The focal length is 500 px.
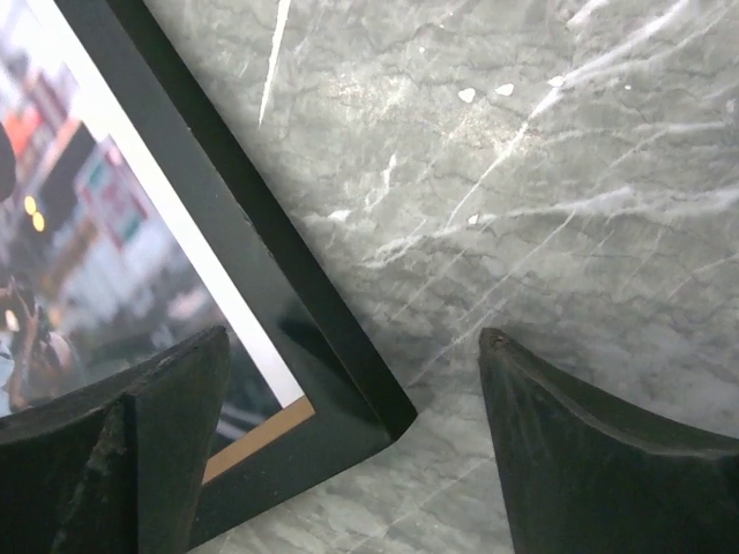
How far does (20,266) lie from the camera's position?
0.24 meters

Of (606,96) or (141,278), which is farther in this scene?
(141,278)

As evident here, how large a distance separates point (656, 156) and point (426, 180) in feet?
0.20

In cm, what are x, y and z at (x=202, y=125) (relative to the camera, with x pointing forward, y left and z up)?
(17.3, 5.8, 5.3)

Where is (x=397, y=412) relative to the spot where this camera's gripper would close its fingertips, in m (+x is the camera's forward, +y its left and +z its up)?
(0.012, -0.014, -0.026)

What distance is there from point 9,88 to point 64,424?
211 millimetres

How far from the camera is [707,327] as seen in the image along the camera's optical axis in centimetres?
12.6

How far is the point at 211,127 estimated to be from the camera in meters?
0.18

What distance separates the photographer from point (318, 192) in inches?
6.73

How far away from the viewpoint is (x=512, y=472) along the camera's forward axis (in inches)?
4.41

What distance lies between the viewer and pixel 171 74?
6.99 inches

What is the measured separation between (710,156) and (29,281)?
276 mm

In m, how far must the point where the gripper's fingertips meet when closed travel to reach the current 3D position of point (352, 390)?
0.02

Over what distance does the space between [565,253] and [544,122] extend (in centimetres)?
3.6

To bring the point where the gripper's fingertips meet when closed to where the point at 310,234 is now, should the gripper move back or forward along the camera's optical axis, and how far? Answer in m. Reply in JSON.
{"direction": "forward", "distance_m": 0.026}

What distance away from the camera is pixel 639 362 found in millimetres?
135

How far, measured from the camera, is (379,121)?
0.16 metres

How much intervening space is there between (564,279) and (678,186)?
1.43 inches

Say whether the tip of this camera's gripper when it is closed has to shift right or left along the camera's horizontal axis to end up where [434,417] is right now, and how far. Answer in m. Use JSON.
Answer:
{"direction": "right", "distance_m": 0.027}

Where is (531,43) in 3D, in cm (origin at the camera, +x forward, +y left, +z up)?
(13.2, -4.3, 6.2)

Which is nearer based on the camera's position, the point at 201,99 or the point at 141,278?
the point at 201,99

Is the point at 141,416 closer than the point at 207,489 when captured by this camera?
Yes

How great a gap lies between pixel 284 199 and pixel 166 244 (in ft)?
0.17

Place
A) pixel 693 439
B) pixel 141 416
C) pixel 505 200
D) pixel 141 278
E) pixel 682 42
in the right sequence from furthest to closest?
pixel 141 278 → pixel 505 200 → pixel 682 42 → pixel 141 416 → pixel 693 439

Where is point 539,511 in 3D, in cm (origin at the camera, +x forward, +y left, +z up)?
(9.3, -3.2, -4.4)

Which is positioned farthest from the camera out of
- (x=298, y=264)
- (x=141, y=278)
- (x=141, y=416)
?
(x=141, y=278)

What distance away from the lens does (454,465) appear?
167 mm
